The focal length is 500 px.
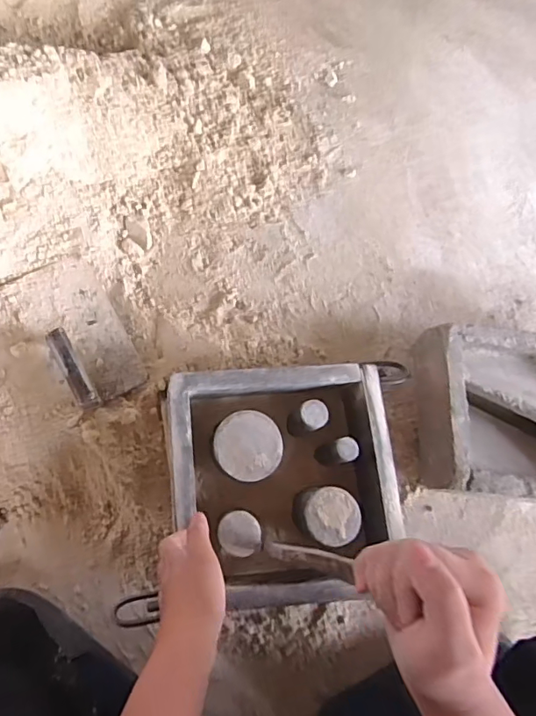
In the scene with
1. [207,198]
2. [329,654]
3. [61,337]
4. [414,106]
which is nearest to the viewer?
[61,337]

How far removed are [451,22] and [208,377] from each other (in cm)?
76.1

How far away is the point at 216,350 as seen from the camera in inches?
26.06

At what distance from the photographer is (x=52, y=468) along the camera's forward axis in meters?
0.61

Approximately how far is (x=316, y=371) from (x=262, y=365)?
113 mm

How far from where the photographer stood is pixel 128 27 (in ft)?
2.59

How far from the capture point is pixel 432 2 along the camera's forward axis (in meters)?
0.86

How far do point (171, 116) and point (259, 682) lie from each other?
74.6cm

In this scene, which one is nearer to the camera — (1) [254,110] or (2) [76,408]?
(2) [76,408]

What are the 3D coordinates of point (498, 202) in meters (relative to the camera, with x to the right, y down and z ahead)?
(0.341, -0.240, 0.809)

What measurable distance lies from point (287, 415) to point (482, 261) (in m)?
0.40

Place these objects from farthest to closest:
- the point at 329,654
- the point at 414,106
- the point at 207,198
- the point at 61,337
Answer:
the point at 414,106 > the point at 207,198 > the point at 329,654 > the point at 61,337

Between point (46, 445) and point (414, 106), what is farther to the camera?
point (414, 106)

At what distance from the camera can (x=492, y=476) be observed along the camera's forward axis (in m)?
0.64

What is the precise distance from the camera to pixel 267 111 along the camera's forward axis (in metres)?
0.79

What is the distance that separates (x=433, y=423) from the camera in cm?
66.9

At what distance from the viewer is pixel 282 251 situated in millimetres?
750

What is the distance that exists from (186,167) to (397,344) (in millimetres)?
400

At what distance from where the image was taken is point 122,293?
680mm

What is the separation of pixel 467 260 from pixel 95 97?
0.58m

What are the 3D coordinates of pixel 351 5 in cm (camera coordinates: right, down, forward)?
(13.7, -59.7, 84.1)

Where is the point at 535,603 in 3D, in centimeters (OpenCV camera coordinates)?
(32.6, 30.1, 71.5)

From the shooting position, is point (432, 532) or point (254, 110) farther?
point (254, 110)
